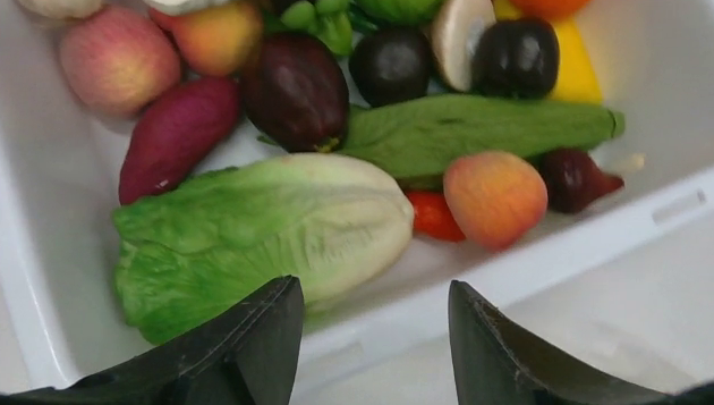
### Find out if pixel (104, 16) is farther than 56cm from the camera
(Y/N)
N

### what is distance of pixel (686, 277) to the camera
40.3cm

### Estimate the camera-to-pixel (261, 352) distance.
10.3cm

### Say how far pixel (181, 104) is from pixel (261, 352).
26.6cm

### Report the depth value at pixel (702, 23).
30.7cm

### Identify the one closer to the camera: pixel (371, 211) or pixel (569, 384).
Pixel (569, 384)

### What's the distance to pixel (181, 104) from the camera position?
33.3cm

